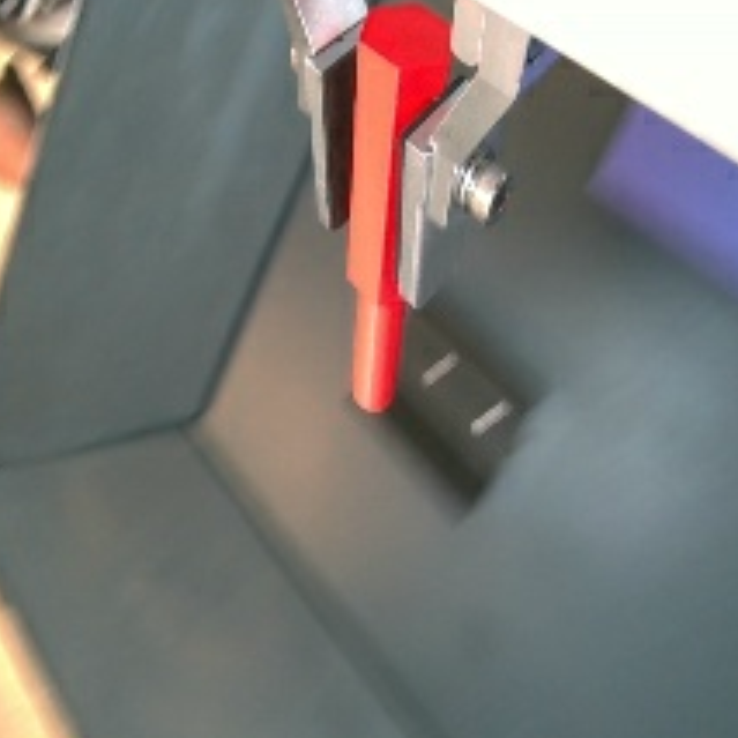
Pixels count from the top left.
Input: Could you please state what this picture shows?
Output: The picture shows a metal gripper holding a red peg over a rectangular recess in a dark grey surface.
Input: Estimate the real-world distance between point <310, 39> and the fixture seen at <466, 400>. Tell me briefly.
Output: approx 13.2in
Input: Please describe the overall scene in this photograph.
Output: A metal gripper holds a red peg upright above a dark grey surface with angled walls. Below the peg is a rectangular recess containing two small, light-coloured strips. A blurred blue-purple shape appears at the upper right, and part of a white surface crosses the top right corner.
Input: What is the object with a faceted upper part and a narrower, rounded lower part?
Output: It is a red peg.
